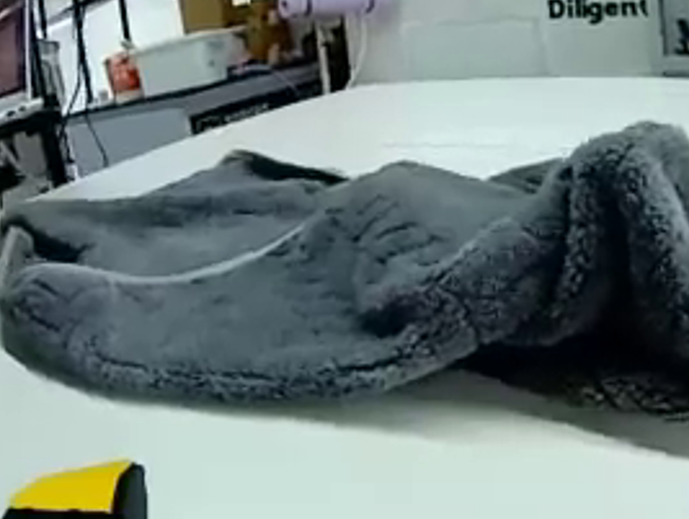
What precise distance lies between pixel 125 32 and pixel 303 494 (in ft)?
17.845

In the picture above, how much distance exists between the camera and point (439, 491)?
0.156 m

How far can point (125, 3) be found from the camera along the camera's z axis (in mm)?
4529

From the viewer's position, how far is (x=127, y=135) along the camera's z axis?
7.951 ft

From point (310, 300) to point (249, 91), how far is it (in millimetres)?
2407

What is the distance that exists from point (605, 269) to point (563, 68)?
3038 millimetres

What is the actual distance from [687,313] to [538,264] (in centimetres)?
5.1

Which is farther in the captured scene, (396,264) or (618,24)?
(618,24)

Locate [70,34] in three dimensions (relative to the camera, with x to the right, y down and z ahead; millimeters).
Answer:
(-3073, -2333, 5028)

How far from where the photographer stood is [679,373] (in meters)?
0.148

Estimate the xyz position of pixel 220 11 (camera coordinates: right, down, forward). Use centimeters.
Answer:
(-72.7, -135.2, 274.8)

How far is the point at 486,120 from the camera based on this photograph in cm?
67.3

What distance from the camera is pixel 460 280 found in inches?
6.86

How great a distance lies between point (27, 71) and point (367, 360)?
86.0 cm

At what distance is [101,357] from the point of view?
0.800ft

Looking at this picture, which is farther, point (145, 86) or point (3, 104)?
point (145, 86)

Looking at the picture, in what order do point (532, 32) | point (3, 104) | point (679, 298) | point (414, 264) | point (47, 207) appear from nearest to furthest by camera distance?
point (679, 298), point (414, 264), point (47, 207), point (3, 104), point (532, 32)

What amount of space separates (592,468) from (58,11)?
6539 millimetres

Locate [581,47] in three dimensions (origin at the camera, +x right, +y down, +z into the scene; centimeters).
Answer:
(130.9, -118.3, 265.9)

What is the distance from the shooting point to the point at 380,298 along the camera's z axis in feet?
0.649

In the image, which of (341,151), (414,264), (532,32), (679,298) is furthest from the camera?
(532,32)

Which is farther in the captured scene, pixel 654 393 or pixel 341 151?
pixel 341 151

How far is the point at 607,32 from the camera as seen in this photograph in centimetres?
255.2
